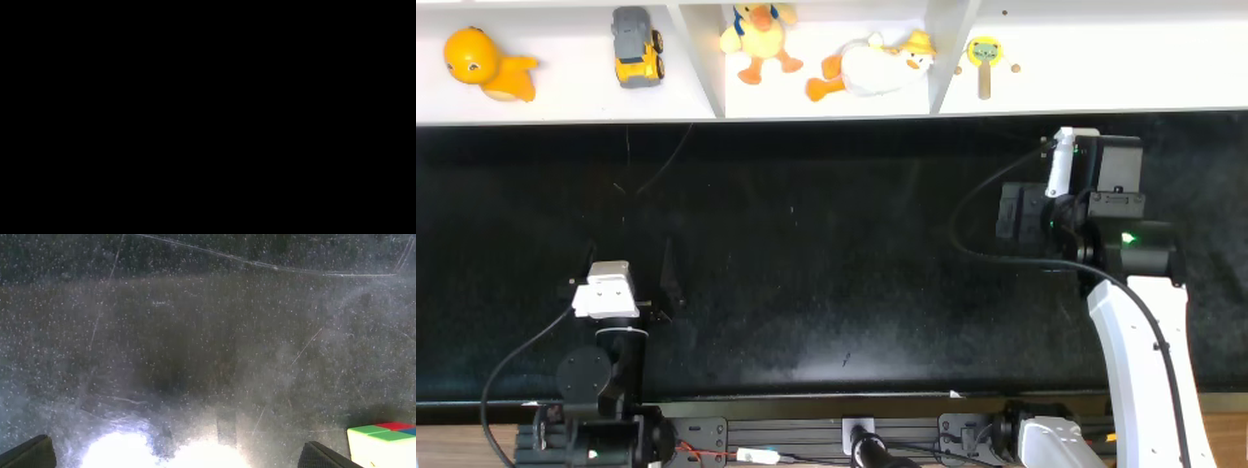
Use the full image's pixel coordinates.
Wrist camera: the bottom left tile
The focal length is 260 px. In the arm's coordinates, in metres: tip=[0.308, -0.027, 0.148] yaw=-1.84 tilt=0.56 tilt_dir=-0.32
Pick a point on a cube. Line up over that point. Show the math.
Cube: at (391, 449)
Going straight down, the gripper lands at: (173, 406)
Error right in the image ~ 0.175 m
Error up in the image ~ -0.026 m
Image right, in the arm's axes = (cos(yaw), sin(yaw)) = (cos(-1.84), sin(-1.84)) = (-0.266, -0.964)
Image up, in the arm's axes = (-sin(yaw), cos(yaw)) = (0.964, -0.266)
Move = error right * image right + error up * image up = 0.175 * (-0.266, -0.964) + (-0.026) * (0.964, -0.266) = (-0.072, -0.162) m
Goal = tip + move = (0.308, -0.027) + (-0.072, -0.162) = (0.236, -0.189) m
Length of the move = sqrt((-0.072)**2 + (-0.162)**2) = 0.177 m
Lined up already (within 0.02 m)? 0.177 >= 0.02, so no
